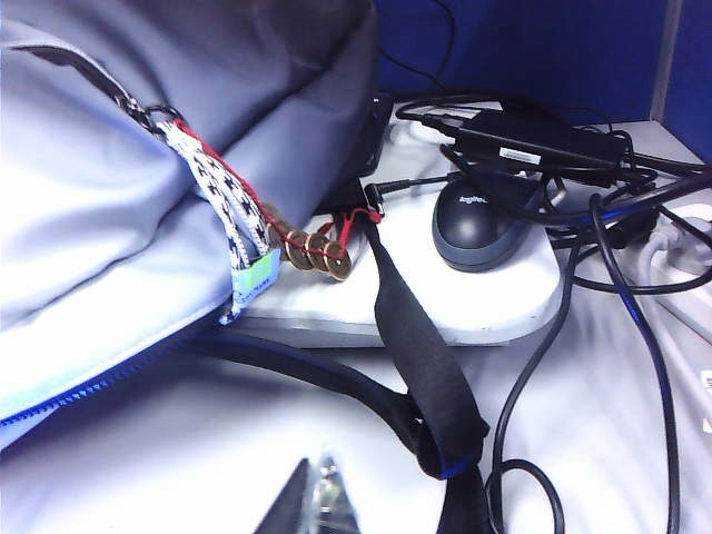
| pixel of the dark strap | <417, 346> |
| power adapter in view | true |
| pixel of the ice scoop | not found |
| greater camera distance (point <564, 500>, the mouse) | the mouse |
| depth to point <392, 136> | 0.51 metres |
